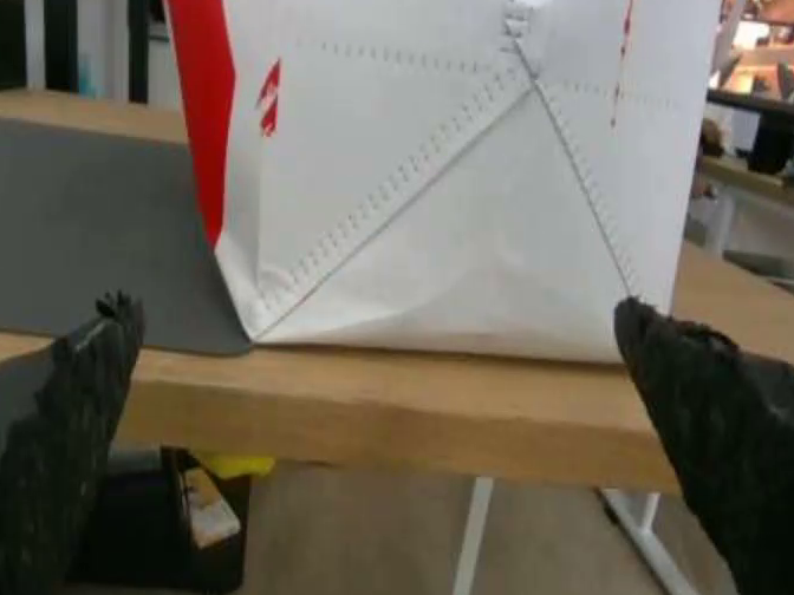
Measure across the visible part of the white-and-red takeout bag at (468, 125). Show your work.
Real size ≈ 22.4 cm
Opposite edges: (188, 125), (698, 125)
Apparent size = 698 − 188 = 510 px
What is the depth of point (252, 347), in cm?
24.0
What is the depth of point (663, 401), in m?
0.11
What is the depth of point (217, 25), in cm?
23.9
